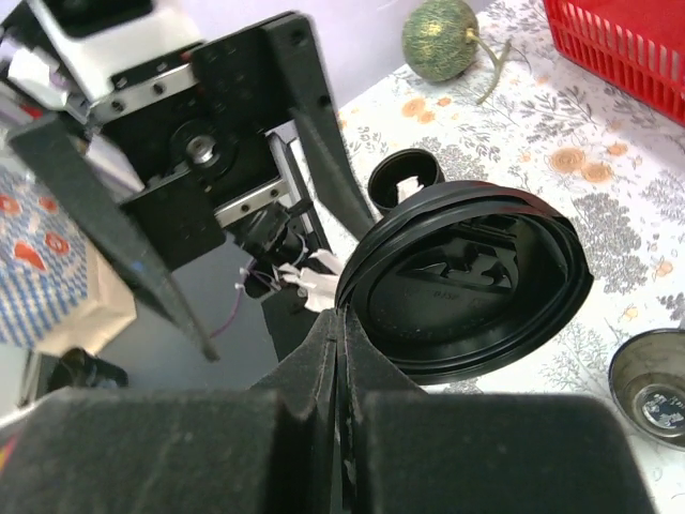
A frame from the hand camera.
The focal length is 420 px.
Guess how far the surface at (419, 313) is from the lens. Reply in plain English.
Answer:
The distance from the camera to the surface at (419, 313) is 17.5 centimeters.
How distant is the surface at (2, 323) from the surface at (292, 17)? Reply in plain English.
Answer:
Straight-line distance, the surface at (292, 17) to the surface at (2, 323): 76.4 centimeters.
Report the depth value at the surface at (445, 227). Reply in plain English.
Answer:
The surface at (445, 227) has a depth from the camera of 14.4 centimeters.
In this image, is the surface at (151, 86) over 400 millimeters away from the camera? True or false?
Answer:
false
